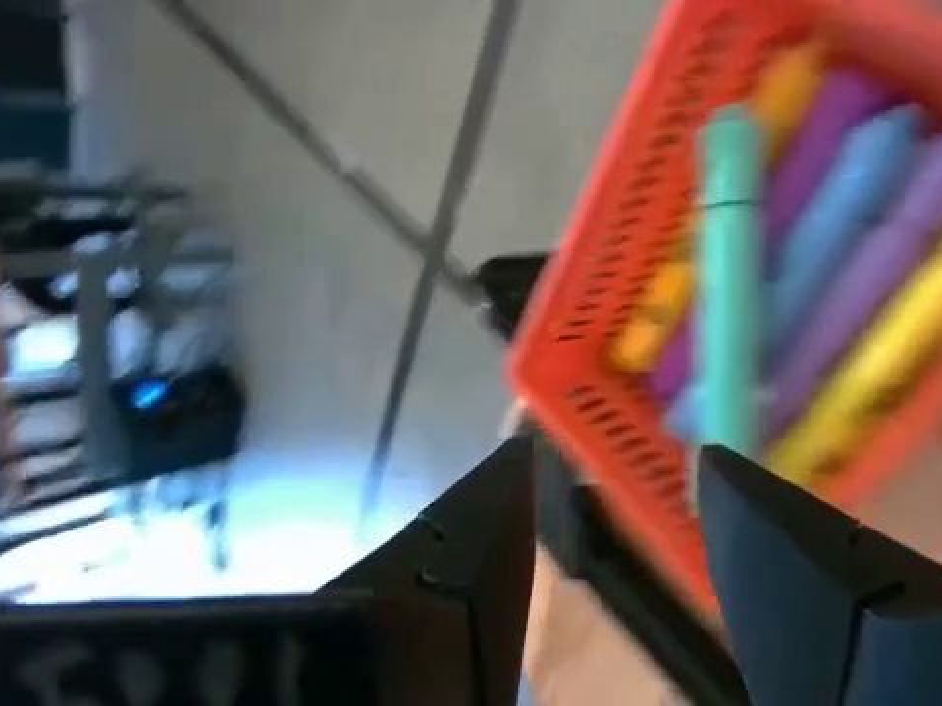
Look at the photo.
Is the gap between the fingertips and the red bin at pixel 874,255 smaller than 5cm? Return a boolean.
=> False
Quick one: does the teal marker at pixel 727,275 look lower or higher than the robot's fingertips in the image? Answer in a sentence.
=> The teal marker at pixel 727,275 is higher in the image.
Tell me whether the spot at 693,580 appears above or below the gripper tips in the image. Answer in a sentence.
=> In the image, the spot at 693,580 is below the gripper tips.
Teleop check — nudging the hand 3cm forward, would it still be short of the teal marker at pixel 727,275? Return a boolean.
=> True
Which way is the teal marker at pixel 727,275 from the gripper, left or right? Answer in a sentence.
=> The side of the gripper that the teal marker at pixel 727,275 is on is the right.
